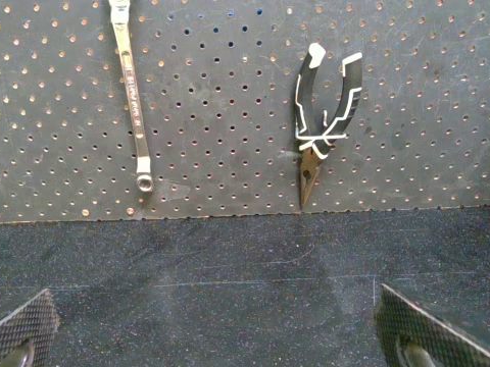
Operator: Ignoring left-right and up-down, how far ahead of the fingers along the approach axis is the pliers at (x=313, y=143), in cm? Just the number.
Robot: 22.9
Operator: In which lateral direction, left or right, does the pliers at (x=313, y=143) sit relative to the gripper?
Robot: right
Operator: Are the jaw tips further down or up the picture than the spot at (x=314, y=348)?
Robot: Up
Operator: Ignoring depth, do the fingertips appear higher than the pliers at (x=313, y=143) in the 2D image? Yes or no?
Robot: No
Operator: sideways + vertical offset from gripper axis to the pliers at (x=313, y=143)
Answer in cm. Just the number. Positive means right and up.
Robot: [8.5, -2.9]
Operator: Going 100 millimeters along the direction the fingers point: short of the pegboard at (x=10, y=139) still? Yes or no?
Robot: Yes
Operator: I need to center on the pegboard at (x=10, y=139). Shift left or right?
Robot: left
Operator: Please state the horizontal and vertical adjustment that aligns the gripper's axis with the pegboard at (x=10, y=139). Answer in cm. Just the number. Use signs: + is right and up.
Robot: [-21.8, -3.5]
